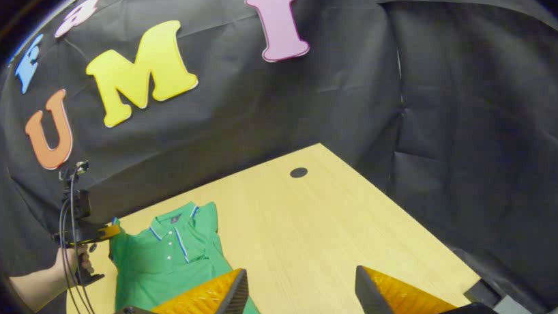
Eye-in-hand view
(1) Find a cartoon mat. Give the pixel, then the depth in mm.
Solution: I can't tell, because I don't see any cartoon mat.
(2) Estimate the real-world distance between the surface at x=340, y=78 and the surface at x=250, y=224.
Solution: Around 612 mm.
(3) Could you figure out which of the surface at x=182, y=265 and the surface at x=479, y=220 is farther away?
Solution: The surface at x=479, y=220, by depth.
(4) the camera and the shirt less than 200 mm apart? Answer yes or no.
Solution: no
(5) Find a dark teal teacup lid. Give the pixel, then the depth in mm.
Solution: This photo doesn't show any dark teal teacup lid.
